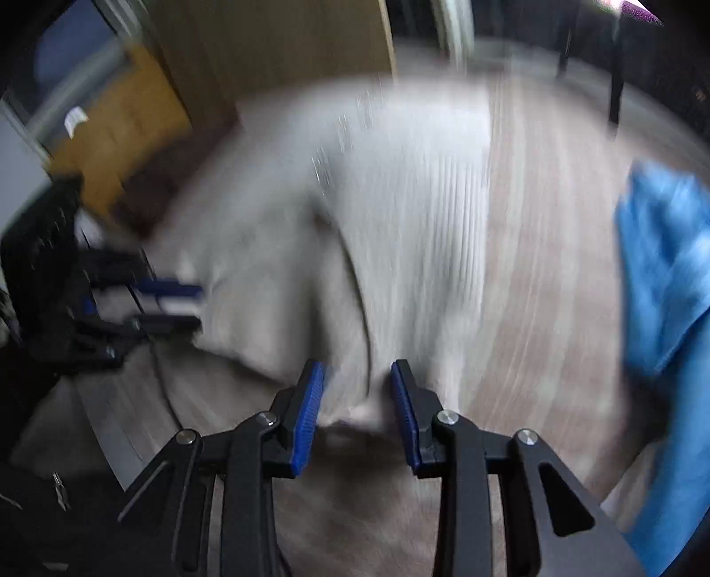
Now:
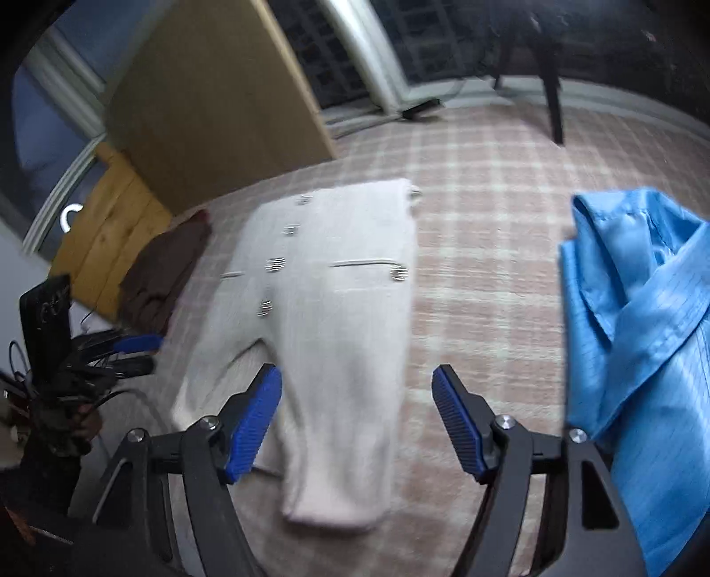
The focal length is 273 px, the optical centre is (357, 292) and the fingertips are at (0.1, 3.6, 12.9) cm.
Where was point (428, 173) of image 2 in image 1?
[496, 123]
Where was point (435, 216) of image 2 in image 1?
[503, 165]
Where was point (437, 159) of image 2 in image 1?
[505, 111]
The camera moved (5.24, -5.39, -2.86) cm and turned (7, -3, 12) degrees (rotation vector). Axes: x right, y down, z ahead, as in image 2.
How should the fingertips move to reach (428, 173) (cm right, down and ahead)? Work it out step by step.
In image 1: (496, 123)
Lens distortion: too large to triangulate
Estimated depth ≈ 26.3 cm
Right of the camera ≈ 7.6 cm
Down from the camera ≈ -12.6 cm
Offset = (right, down, depth) − fingertips = (7.6, -12.6, 26.3) − (0.1, 3.6, 12.9) = (7.5, -16.2, 13.4) cm
Between the fingers? no
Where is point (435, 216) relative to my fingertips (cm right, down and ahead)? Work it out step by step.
In image 1: (503, 165)
Lens distortion: too large to triangulate
Estimated depth ≈ 23.3 cm
Right of the camera ≈ 7.0 cm
Down from the camera ≈ -6.8 cm
Offset = (right, down, depth) − fingertips = (7.0, -6.8, 23.3) − (0.1, 3.6, 12.9) = (6.9, -10.4, 10.4) cm
Between the fingers? no
